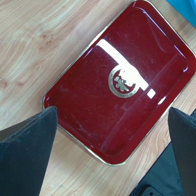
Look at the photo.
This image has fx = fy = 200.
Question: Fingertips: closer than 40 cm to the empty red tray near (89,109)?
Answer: Yes

